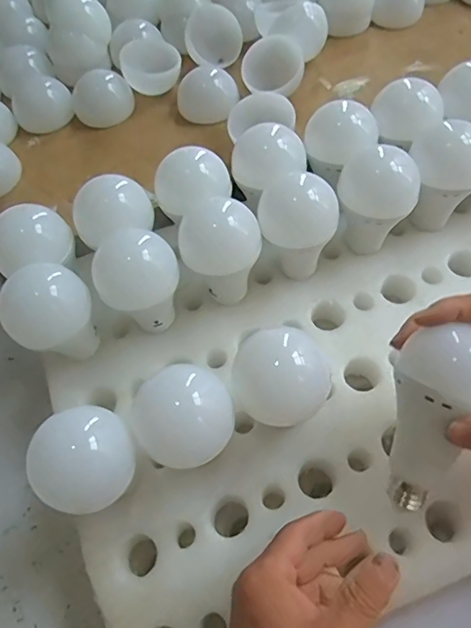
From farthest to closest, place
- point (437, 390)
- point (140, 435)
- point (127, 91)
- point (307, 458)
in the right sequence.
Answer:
point (127, 91) > point (307, 458) > point (140, 435) > point (437, 390)

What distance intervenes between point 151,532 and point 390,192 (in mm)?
319

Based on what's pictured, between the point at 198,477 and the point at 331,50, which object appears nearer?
the point at 198,477

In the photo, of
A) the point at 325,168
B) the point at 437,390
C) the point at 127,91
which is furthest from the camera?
the point at 127,91

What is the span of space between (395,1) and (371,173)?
33.6 cm

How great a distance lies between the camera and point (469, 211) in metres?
0.498

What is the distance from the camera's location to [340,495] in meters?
0.365

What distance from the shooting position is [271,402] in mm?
324

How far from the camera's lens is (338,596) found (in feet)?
0.878

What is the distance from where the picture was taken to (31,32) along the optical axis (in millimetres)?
616

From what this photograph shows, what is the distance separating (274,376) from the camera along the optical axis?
32.6cm

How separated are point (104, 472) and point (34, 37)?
0.557 metres

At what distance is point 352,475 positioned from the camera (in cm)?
37.1

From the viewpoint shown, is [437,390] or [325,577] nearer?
[437,390]

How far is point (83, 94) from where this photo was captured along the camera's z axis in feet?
1.823

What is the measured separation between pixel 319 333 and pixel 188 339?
11.4 cm

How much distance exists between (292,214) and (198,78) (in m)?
0.242

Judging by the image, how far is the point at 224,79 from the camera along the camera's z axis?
1.789 feet

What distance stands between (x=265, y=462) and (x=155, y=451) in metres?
0.097

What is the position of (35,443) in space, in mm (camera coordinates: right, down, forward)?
(-122, 79, 309)

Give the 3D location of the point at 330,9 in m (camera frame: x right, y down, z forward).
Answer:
(0.114, -0.365, 0.606)

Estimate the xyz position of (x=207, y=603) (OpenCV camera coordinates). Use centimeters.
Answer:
(-1.8, 19.3, 33.6)
